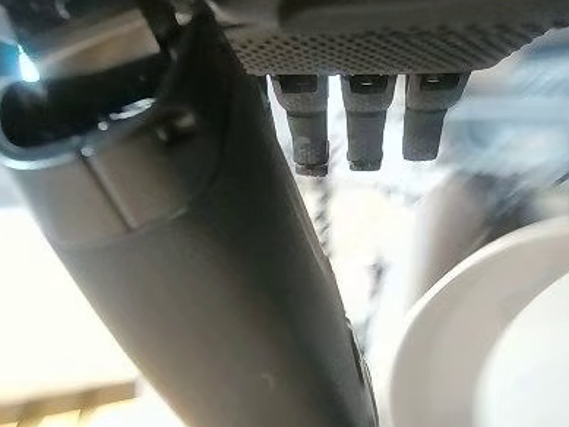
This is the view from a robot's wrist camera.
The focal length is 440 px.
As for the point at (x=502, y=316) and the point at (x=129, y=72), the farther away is the point at (x=502, y=316).
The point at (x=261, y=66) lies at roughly 0.079 m from the camera.
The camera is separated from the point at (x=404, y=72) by 0.083 m.
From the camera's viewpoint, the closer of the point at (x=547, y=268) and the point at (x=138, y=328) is the point at (x=138, y=328).
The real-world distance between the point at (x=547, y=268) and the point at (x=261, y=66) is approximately 0.223 m.
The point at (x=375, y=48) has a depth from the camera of 0.072 m.
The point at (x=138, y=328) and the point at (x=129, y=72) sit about 0.035 m from each other.
